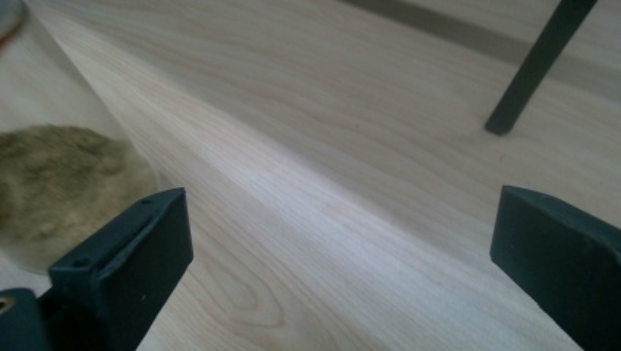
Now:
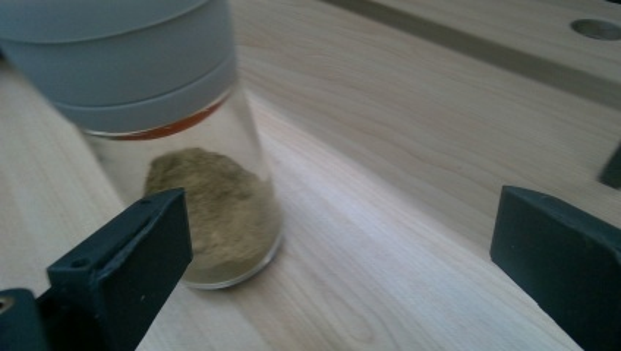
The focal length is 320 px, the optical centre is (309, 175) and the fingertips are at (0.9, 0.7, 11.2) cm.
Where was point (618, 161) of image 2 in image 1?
[504, 110]
